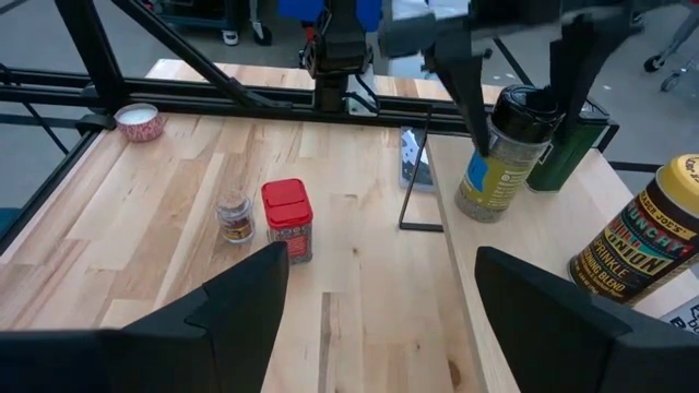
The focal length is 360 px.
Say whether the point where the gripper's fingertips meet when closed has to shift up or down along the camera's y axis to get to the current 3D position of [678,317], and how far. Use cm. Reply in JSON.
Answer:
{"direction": "down", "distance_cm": 4.8}

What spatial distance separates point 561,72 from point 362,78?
486mm

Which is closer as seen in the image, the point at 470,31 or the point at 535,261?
the point at 470,31

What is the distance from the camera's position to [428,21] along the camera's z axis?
0.205 meters

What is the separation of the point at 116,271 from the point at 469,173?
391 mm

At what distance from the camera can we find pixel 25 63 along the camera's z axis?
2.024m

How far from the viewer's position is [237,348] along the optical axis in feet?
0.229

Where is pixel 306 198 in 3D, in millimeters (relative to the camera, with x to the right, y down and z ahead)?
(-49, -2, 390)

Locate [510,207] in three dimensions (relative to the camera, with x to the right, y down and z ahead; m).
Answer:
(0.142, 0.007, 0.315)

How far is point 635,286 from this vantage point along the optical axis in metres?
0.230

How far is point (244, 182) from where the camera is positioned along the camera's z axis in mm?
510

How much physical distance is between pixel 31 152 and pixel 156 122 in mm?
1470

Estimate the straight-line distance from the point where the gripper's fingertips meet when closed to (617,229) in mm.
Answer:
202

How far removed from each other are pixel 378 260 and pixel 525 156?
0.235m

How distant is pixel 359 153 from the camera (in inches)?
22.77

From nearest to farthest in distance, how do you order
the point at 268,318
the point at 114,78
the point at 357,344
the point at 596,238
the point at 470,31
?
the point at 268,318, the point at 470,31, the point at 596,238, the point at 357,344, the point at 114,78

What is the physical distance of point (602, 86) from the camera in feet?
8.060

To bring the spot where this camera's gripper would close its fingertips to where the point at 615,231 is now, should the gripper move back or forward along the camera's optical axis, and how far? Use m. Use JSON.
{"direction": "forward", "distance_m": 0.122}

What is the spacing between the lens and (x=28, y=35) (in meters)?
2.252

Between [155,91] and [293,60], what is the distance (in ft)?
6.022

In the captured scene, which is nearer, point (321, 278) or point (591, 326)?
point (591, 326)

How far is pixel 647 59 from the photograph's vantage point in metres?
2.860

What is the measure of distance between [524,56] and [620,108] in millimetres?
784

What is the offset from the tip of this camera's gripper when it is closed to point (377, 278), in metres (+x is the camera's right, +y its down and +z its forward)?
(0.021, 0.076, 0.313)

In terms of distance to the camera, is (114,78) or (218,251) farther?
(114,78)

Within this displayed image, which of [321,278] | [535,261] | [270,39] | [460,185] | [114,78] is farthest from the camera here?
[270,39]

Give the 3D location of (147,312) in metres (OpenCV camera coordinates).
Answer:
(-0.213, 0.119, 0.368)
